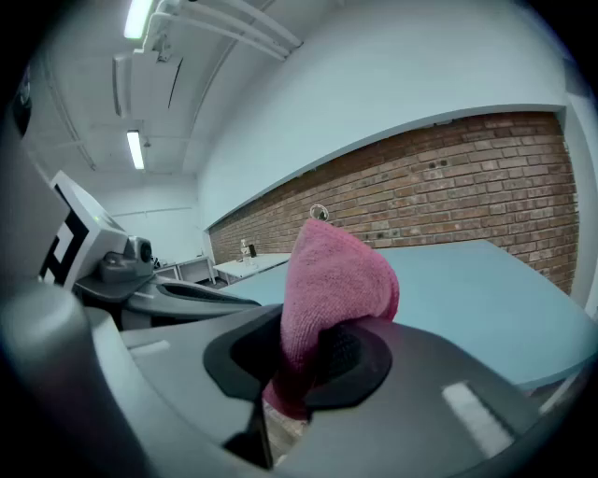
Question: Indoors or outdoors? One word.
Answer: Indoors

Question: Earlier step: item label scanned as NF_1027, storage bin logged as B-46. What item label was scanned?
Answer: The scanned item label was NF_1027.

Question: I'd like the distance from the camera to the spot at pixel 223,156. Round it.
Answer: 6 ft

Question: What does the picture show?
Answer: A gripper holds a pink cloth near a light blue tabletop in a white room with a brick wall section.

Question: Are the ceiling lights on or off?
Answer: The ceiling lights are on.

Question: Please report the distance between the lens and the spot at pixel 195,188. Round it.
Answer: 10 ft

